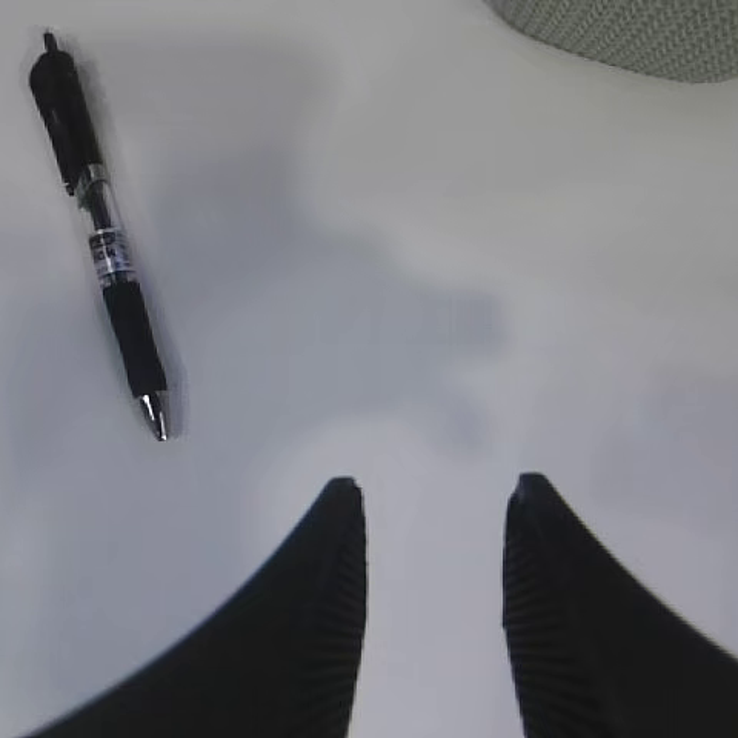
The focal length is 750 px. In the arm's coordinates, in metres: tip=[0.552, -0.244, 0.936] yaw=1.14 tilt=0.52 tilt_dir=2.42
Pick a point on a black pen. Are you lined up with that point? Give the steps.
Black pen: at (56, 83)
Where the gripper would land: (355, 441)
Gap right in the image ~ -0.102 m
Gap up in the image ~ 0.123 m
Image right, in the arm's axes = (cos(yaw), sin(yaw)) = (cos(1.14), sin(1.14)) = (0.418, 0.909)
Image up, in the arm's axes = (-sin(yaw), cos(yaw)) = (-0.909, 0.418)
Move = gap right * image right + gap up * image up = -0.102 * (0.418, 0.909) + 0.123 * (-0.909, 0.418) = (-0.154, -0.041) m
Goal = tip + move = (0.552, -0.244) + (-0.154, -0.041) = (0.398, -0.285) m
Distance to move = sqrt((-0.154)**2 + (-0.041)**2) = 0.159 m
Lined up (within 0.02 m)? 0.159 >= 0.02, so no
